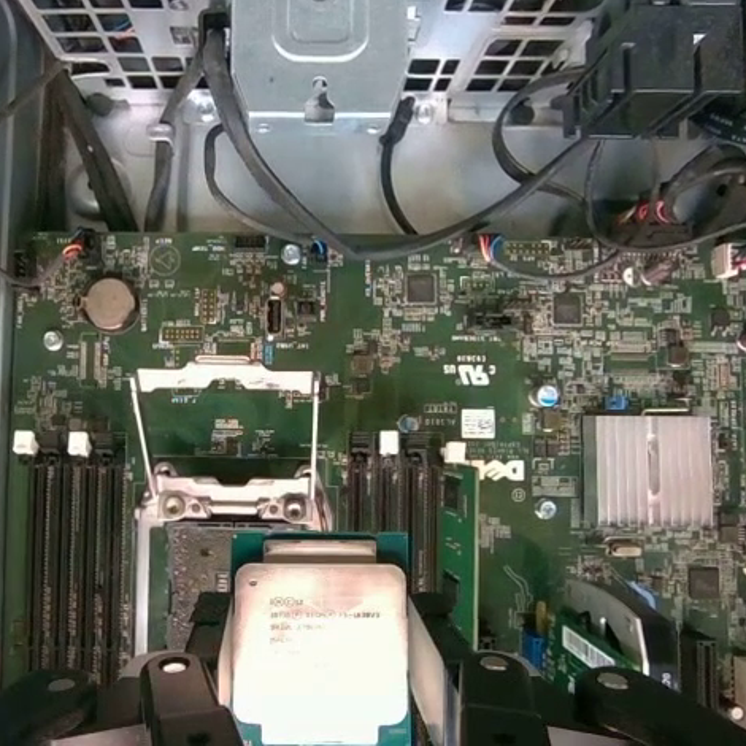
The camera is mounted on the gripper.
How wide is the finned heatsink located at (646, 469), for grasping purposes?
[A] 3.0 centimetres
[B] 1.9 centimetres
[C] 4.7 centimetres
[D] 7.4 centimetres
[C]
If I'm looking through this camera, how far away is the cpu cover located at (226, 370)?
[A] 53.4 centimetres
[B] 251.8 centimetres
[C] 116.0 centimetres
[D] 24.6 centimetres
[D]
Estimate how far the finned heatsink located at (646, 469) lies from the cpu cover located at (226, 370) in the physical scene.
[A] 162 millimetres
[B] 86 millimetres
[A]
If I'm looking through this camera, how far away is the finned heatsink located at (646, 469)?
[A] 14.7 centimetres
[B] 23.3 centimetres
[B]
